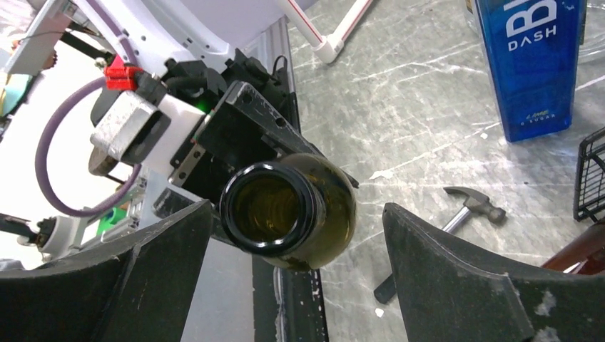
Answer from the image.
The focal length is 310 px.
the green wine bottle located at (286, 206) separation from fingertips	55 millimeters
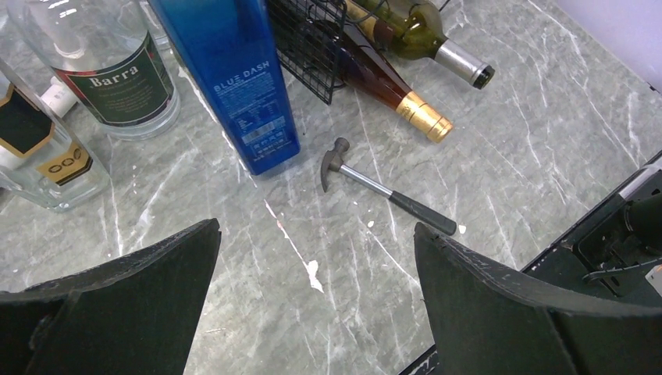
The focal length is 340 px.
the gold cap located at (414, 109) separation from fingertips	272 millimeters
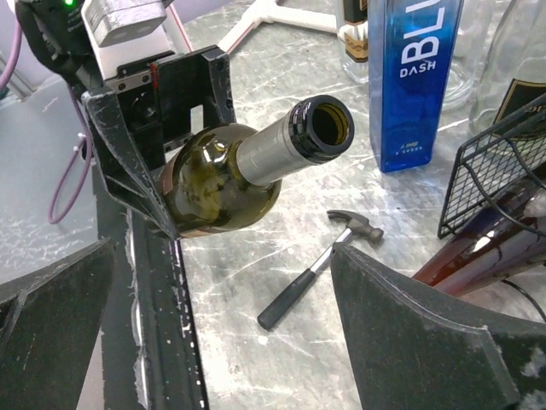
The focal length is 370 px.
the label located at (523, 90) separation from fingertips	358 millimeters
